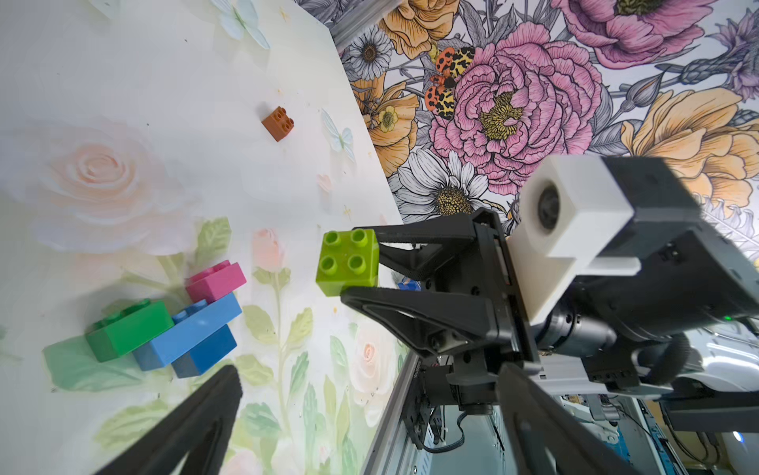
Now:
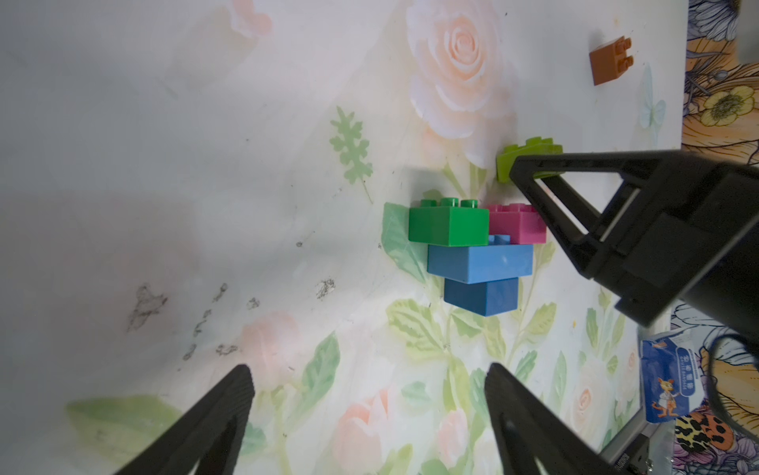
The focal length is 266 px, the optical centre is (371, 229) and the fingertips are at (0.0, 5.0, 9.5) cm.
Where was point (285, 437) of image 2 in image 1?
out of view
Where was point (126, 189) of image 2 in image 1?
out of view
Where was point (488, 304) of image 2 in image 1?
[202, 365]
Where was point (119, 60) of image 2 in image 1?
out of view
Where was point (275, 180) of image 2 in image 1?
out of view
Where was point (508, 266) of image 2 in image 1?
[210, 324]
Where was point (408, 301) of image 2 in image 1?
[126, 411]
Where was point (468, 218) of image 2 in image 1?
[130, 324]
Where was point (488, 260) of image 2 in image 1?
[182, 335]
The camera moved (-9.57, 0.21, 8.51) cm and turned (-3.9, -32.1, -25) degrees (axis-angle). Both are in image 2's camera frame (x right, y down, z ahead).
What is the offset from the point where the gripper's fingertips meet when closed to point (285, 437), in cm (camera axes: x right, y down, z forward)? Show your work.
In image 1: out of view, so can't triangulate
Depth ~ 12.8 cm
Right of the camera ~ -4.1 cm
Down from the camera ~ 9.4 cm
From the fingertips = (right, down, depth) - fingertips = (-4.1, 9.4, 12.8) - (0.0, 5.0, 9.5) = (-4.1, 4.4, 3.3) cm
Would the fingertips close on that exact spot? no
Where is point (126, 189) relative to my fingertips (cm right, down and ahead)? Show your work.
In image 1: out of view, so can't triangulate
Depth ~ 9.5 cm
Right of the camera = (x - centre x) * depth / focal length = (126 - 371) * 9.5 / 266 = -8.8 cm
Down from the camera = (y - centre y) * depth / focal length = (189 - 229) * 9.5 / 266 = -1.4 cm
From the fingertips = (right, down, depth) - fingertips = (-8.8, -1.4, 9.5) - (0.0, 5.0, 9.5) = (-8.8, -6.4, 0.0) cm
Would the fingertips close on that exact spot? no
